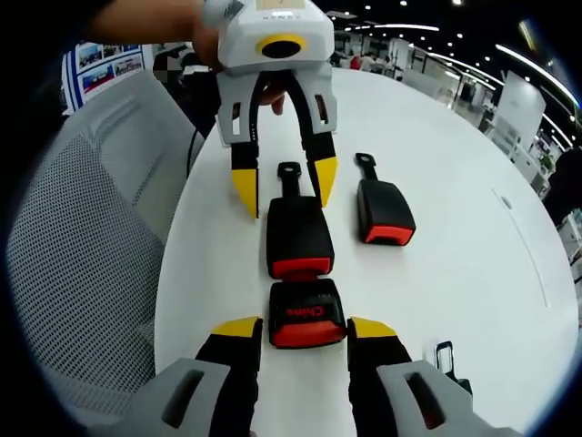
Distance of point (215,322) from camera < 0.08 m?
(A) Yes
(B) No
B
I'd like the distance from the camera to point (321,263).
(A) 0.266 m
(B) 0.936 m
(C) 0.499 m
(D) 0.142 m
D
From this vantage point, how far off is point (411,142)?
(A) 0.517 m
(B) 0.329 m
(C) 0.210 m
B
Which is further into the scene, point (160,91) or point (326,123)?
(A) point (160,91)
(B) point (326,123)
A
What is the depth value of point (191,263)?
(A) 0.165 m
(B) 0.107 m
A
Point (165,236) — depth?
(A) 0.400 m
(B) 0.204 m
(C) 0.784 m
(D) 0.104 m
B
